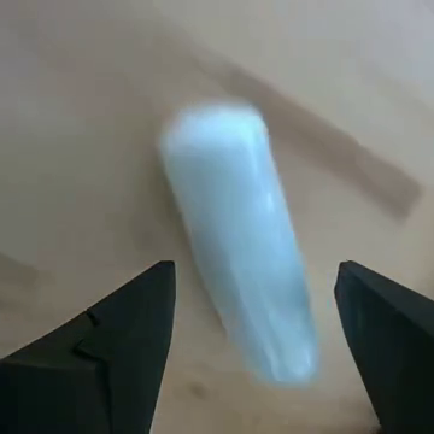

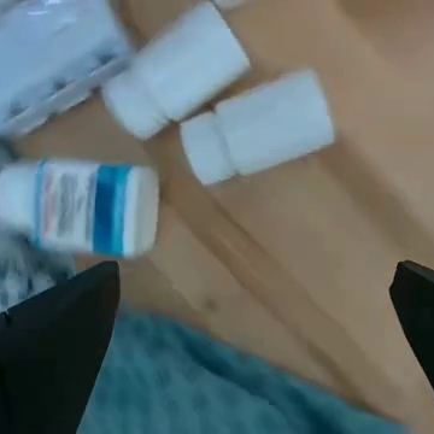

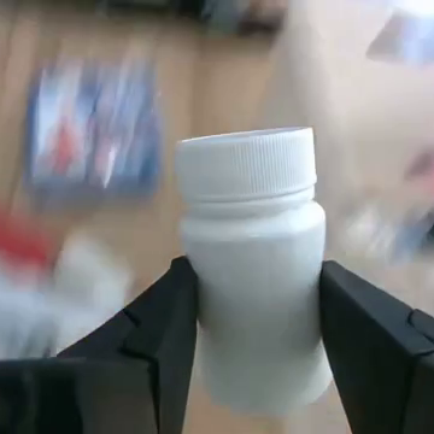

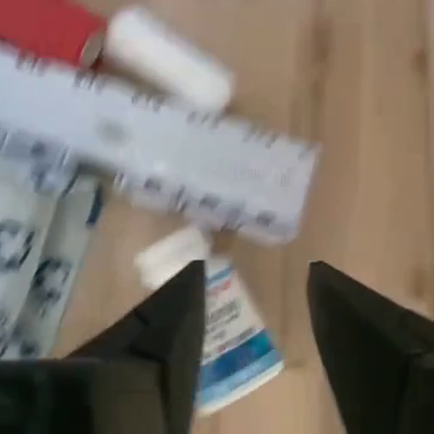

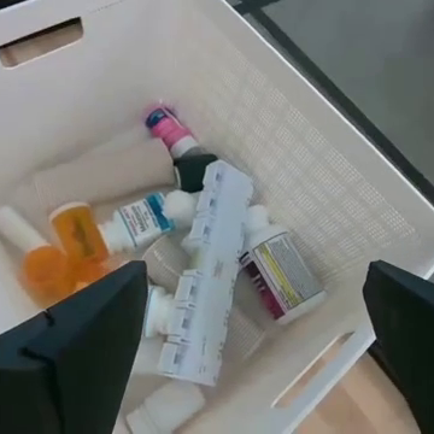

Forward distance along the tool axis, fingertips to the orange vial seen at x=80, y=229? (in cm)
30.9 cm.
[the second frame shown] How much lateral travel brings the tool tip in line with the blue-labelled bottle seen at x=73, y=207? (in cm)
Left 9.1 cm.
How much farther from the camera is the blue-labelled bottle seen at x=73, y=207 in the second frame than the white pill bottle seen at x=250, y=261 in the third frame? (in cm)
11.3 cm.
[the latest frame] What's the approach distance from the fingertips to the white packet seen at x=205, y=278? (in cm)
25.6 cm.
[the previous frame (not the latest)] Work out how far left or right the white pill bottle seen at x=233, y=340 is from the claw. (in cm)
Left 0.8 cm.
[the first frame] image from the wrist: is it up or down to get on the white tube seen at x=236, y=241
Up.
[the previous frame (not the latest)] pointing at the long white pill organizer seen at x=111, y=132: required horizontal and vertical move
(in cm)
Left 7.2 cm, up 2.5 cm.
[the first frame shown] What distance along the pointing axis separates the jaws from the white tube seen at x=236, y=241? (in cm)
0.6 cm.
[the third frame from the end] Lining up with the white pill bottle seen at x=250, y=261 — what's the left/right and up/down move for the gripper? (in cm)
Left 0.5 cm, up 1.4 cm.
